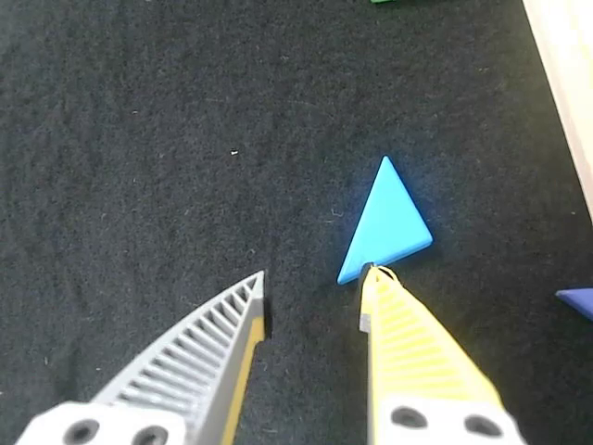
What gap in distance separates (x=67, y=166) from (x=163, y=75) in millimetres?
59

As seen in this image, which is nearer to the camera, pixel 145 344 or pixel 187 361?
pixel 187 361

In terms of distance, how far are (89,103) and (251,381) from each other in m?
0.142

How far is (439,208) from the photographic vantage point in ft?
0.473

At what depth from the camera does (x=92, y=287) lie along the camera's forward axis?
17.1cm

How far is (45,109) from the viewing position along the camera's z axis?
0.199 m

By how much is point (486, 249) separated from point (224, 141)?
105mm

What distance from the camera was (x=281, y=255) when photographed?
0.505 ft

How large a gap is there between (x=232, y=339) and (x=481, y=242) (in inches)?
3.47

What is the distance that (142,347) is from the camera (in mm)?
159

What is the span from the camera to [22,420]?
0.543ft

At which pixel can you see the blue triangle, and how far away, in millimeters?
[386, 223], 140 millimeters

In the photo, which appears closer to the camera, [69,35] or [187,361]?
[187,361]

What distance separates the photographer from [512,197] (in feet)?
0.458

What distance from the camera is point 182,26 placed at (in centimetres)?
19.1

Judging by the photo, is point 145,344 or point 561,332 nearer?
point 561,332

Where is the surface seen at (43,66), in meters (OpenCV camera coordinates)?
(-0.119, -0.074, 0.207)

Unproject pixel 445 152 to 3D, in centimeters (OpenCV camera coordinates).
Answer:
(5.6, -2.3, 14.8)
